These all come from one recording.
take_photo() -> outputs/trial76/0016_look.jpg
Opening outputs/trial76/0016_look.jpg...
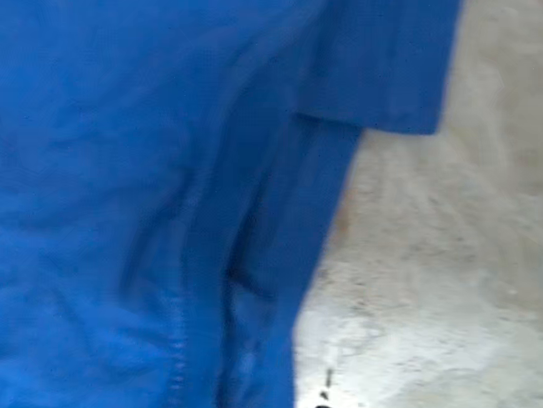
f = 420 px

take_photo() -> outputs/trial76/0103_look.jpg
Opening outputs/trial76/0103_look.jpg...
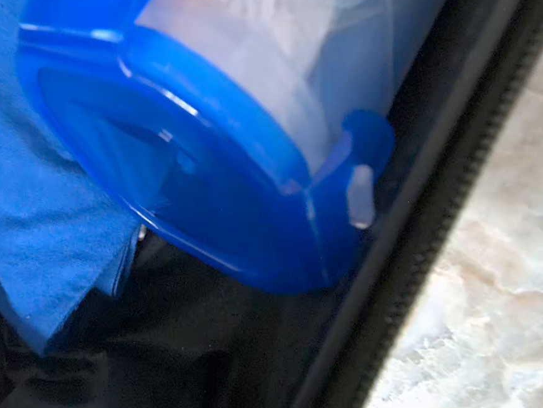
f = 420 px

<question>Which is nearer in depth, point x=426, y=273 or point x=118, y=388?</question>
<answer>Point x=426, y=273.</answer>
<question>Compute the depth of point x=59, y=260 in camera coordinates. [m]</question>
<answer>0.146 meters.</answer>
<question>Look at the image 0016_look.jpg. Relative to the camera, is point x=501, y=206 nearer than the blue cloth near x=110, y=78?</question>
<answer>Nope.</answer>
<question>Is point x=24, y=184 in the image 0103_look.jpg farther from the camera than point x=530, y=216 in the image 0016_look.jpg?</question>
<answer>Nope.</answer>
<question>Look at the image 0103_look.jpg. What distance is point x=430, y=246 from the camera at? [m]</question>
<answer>0.081 meters.</answer>
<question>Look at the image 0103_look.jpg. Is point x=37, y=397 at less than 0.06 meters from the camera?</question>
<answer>Nope.</answer>
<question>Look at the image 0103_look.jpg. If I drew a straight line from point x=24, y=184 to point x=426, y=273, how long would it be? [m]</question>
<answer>0.129 meters.</answer>
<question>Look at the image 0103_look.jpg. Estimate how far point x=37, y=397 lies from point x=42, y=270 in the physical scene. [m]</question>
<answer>0.042 meters.</answer>
